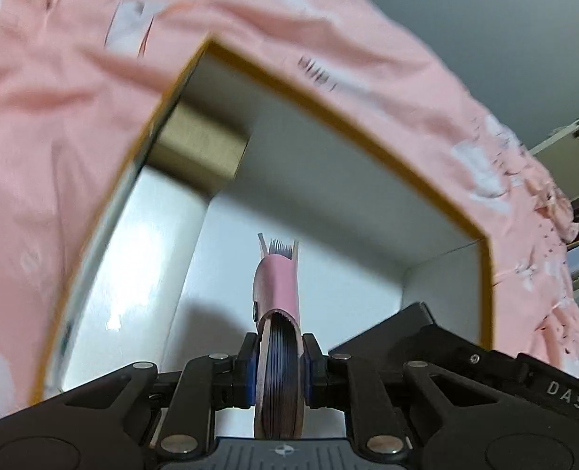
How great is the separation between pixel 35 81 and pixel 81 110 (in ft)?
0.146

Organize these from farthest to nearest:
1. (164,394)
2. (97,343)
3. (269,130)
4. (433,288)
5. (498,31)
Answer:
(498,31) → (433,288) → (269,130) → (97,343) → (164,394)

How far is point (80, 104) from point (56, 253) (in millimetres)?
129

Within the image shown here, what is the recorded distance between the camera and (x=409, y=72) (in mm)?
495

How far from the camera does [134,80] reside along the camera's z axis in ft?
0.829

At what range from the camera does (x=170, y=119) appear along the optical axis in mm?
204

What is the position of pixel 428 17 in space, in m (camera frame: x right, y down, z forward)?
(0.672, -1.071, 1.357)

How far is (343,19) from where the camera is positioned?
0.494 m

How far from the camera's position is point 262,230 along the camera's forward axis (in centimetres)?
28.5

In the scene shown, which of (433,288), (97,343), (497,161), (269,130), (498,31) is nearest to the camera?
(97,343)

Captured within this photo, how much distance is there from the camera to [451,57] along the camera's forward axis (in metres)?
1.455

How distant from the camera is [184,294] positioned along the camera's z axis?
229 millimetres

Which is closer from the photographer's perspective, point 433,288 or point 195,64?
point 195,64

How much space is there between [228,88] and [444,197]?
18.6 centimetres

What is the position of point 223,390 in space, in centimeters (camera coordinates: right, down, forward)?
(-1.9, 4.5, 9.3)

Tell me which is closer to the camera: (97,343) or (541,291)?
(97,343)

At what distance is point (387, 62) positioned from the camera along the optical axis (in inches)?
18.54

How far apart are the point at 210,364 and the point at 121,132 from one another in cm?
19.7

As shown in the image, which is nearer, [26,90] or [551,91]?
[26,90]

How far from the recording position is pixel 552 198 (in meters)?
0.894

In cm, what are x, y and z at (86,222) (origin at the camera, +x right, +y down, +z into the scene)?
(-11.6, -0.9, 17.6)

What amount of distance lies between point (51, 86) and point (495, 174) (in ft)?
2.559

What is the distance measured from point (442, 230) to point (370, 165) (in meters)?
0.105
